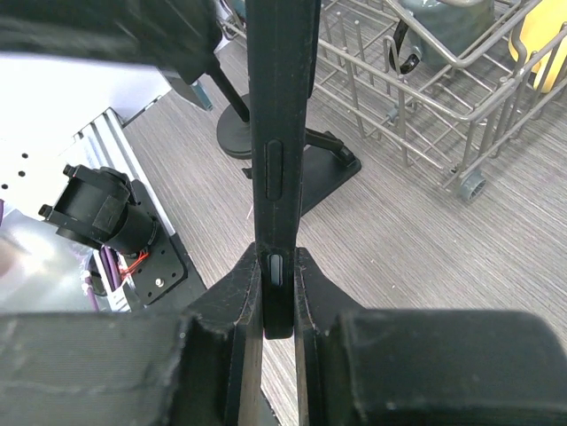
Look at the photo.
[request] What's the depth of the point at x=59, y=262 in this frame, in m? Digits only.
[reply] 0.530
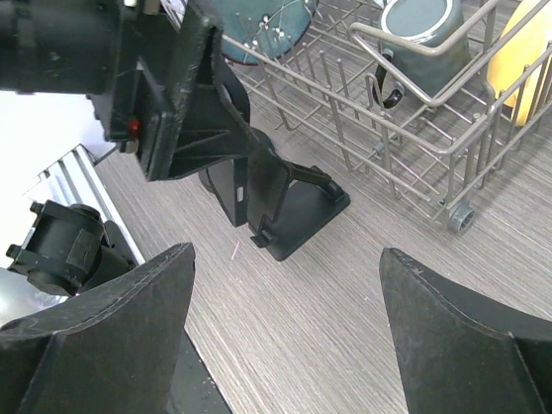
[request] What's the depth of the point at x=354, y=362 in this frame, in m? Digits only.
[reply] 0.362
